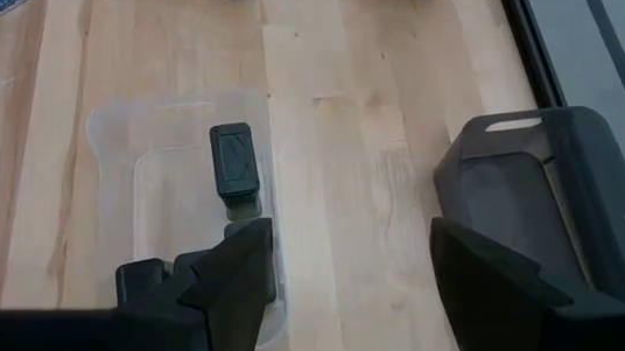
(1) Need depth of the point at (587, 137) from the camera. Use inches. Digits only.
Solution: 13.1
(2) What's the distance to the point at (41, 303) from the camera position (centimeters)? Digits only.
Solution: 31.8
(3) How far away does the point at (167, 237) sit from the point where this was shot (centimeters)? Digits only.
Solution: 34.4
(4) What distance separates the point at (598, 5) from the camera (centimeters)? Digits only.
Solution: 165.2
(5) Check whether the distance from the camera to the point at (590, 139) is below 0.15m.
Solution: No
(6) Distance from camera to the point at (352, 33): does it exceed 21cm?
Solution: Yes
